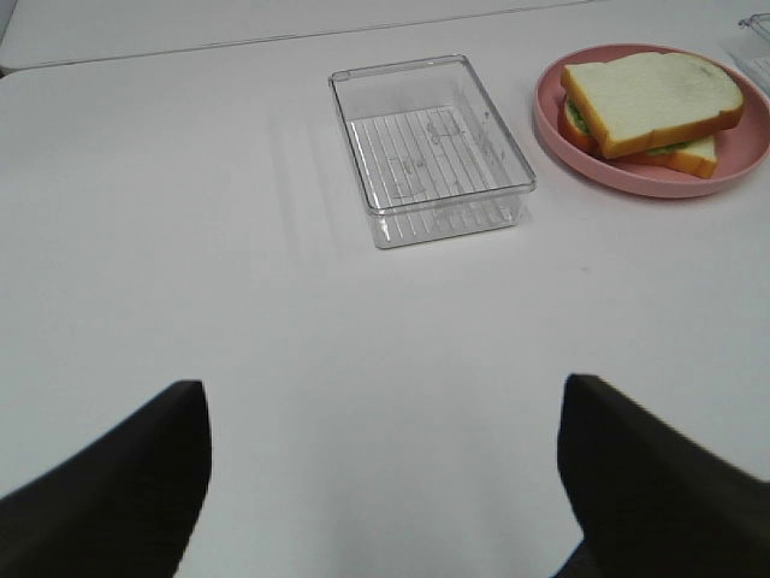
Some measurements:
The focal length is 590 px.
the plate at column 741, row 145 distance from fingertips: 449 mm
